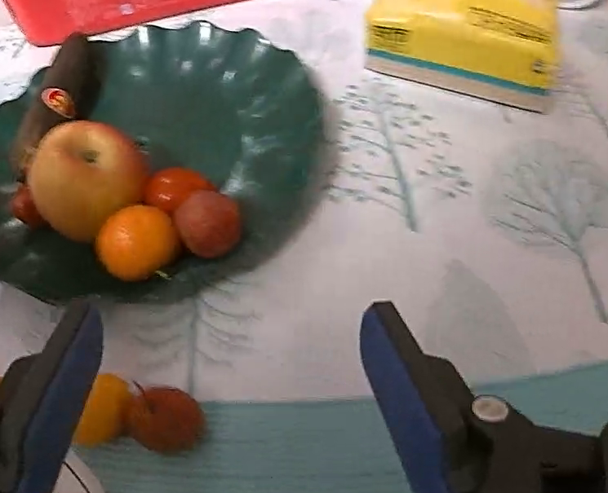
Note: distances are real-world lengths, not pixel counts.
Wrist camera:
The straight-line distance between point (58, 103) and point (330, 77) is 8 in.
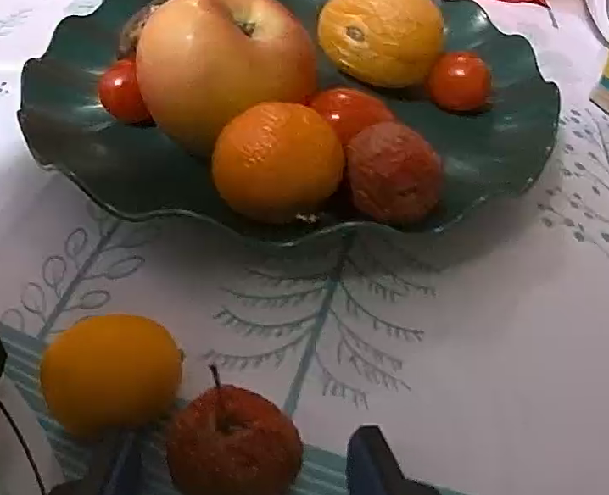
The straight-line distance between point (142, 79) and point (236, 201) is 2 in.
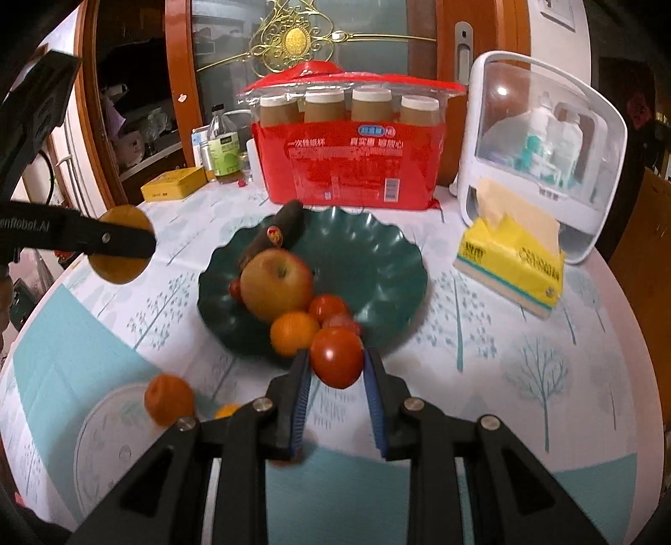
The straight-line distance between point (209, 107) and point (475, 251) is 29 in.
